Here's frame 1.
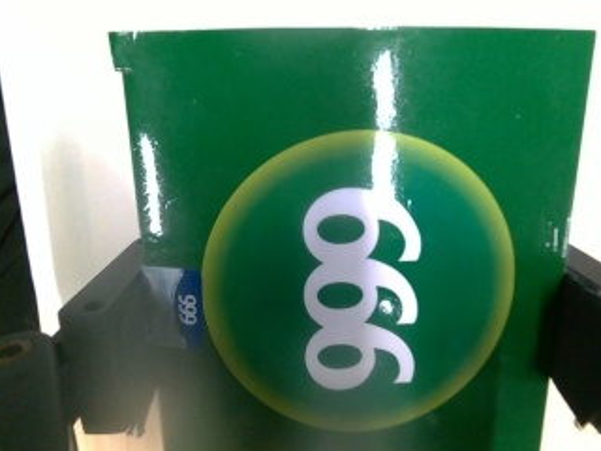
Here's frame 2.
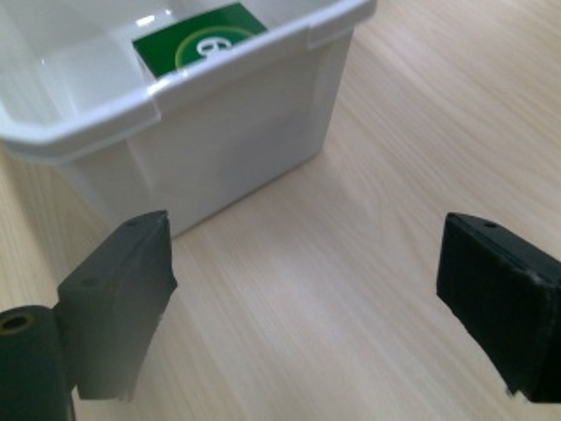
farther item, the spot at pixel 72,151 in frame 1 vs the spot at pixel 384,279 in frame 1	spot at pixel 72,151 in frame 1
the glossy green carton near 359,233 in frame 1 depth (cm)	7.1
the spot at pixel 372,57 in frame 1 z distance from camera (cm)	6.5
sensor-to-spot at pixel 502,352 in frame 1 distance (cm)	7.7
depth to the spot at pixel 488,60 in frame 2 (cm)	34.6
